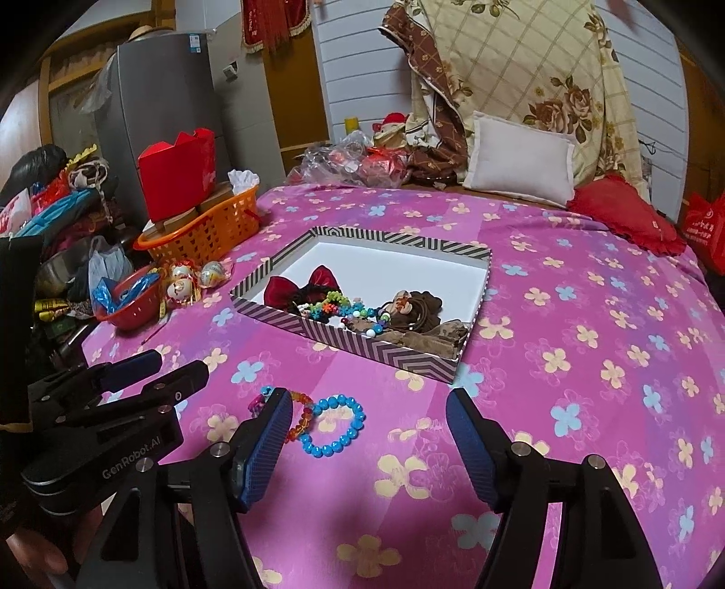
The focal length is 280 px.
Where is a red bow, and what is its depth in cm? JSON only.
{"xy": [280, 291], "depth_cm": 35.8}
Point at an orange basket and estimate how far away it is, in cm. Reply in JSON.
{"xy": [205, 240], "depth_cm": 50.5}
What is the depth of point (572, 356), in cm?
25.8
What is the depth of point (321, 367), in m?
0.30
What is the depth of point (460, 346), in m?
0.27
